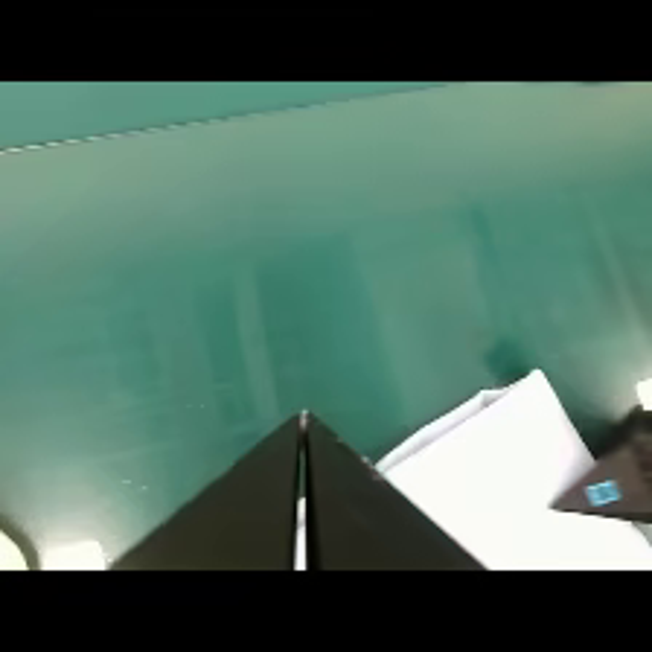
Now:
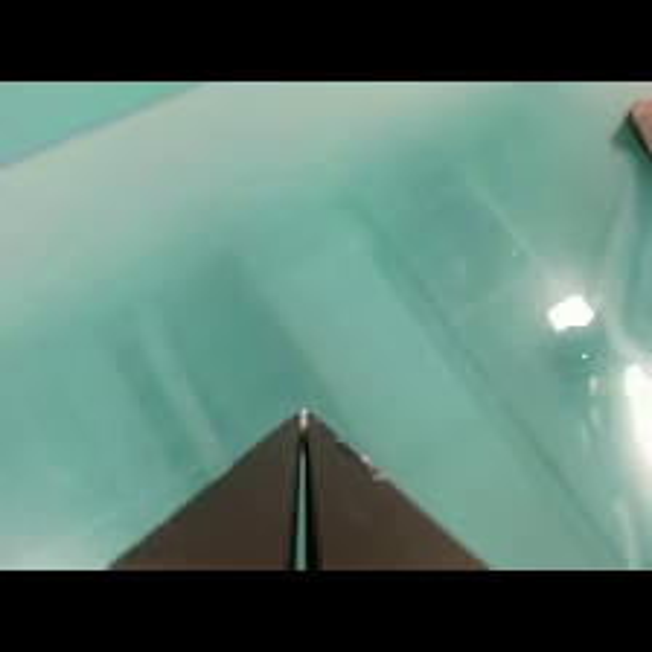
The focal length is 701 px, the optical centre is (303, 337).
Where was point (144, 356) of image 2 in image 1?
[394, 333]
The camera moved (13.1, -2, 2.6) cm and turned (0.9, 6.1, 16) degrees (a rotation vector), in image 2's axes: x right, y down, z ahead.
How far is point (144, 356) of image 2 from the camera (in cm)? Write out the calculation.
Match in image 1: (394, 333)
Lens distortion: small
Without the rotation = (394, 333) rotated by (-0.9, -6.1, -16) degrees = (317, 329)
Disparity in x = 317 - 144 = 173 px
Pixels from centre = 317 - 303 = 14 px
Depth = (focal length * move right - pixels from centre * move ahead) / disparity = (701 * 13.1 - 14 * 2.6) / 173 = (9183.1 - 36.4) / 173 = 9146.7 / 173 = 52.9 cm
